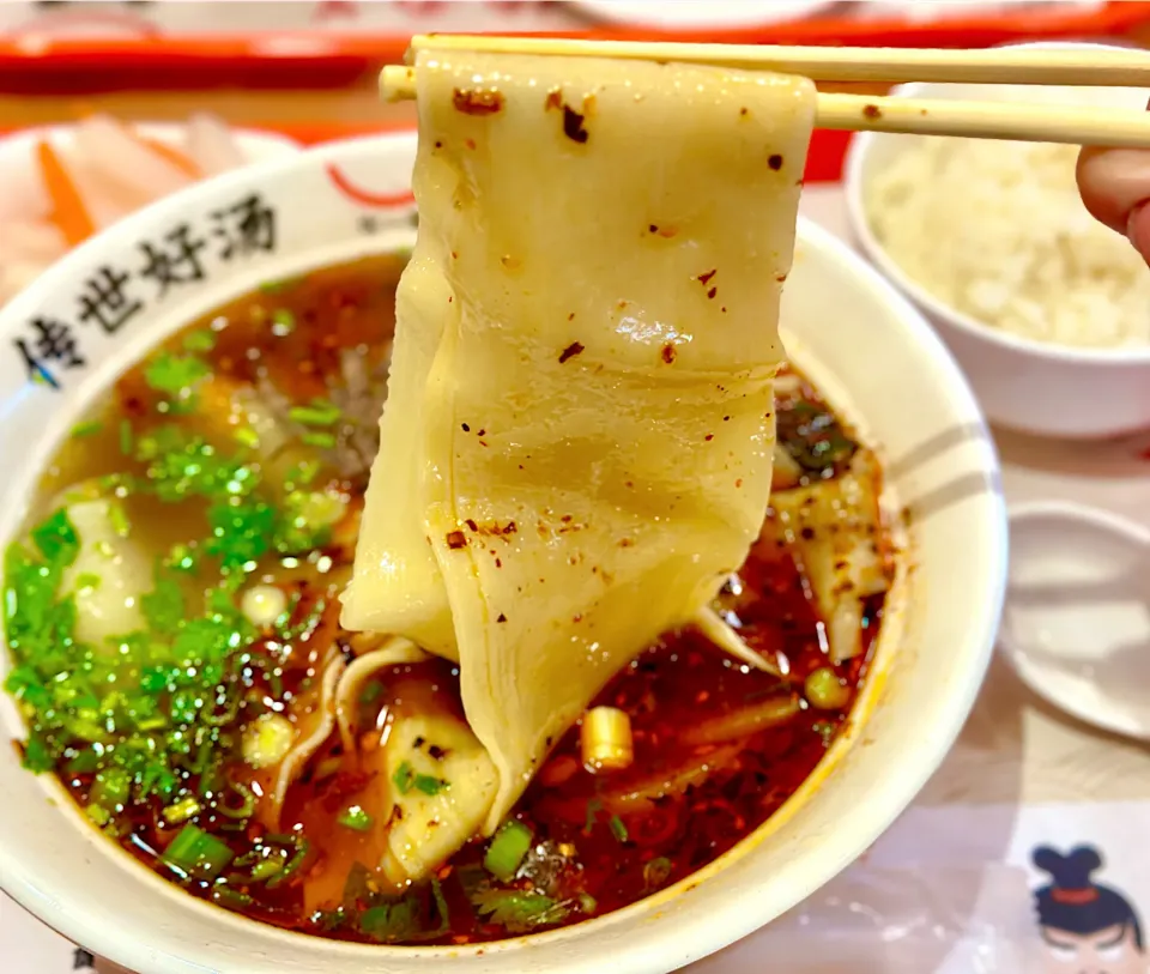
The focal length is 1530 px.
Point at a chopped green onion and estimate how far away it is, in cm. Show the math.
Pixel: (198, 853)
Edges: (168, 847), (230, 861)
Size in the image = sqrt((230 - 168)^2 + (861 - 847)^2) = 64 px
Real size ≈ 1.3 cm
Depth = focal length * real size / size in the image = 1530 * 1.3 / 64 = 31.1 cm
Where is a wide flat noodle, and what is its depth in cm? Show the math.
Pixel: (577, 370)
Edges: (488, 826), (643, 65)
Size in the image = sqrt((643 - 488)^2 + (826 - 65)^2) = 777 px
Real size ≈ 13.8 cm
Depth = focal length * real size / size in the image = 1530 * 13.8 / 777 = 27.2 cm
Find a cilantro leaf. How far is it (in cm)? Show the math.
Pixel: (519, 908)
Edges: (471, 901), (567, 915)
Size in the image = sqrt((567 - 471)^2 + (915 - 901)^2) = 97 px
Real size ≈ 1.9 cm
Depth = focal length * real size / size in the image = 1530 * 1.9 / 97 = 30.0 cm
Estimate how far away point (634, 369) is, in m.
0.269
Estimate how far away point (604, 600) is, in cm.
31.0
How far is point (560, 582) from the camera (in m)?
0.299
